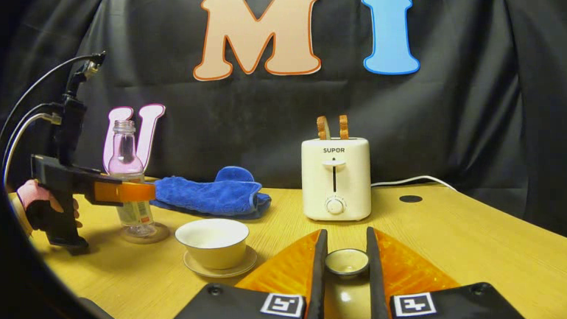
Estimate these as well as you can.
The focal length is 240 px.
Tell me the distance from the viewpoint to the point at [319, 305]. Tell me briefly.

2.8 in, roughly.

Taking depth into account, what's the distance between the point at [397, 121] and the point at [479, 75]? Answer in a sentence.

It comes to 11.8 in.

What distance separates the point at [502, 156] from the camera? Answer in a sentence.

It's about 17.7 in away.

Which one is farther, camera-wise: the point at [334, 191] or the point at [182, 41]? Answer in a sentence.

That's the point at [182, 41].

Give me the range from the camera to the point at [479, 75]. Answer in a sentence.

It's roughly 17.7 in from the lens.

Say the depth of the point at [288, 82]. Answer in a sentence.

The depth is 24.6 in.

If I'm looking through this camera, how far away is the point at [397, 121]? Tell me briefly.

Maybe 22.4 in.

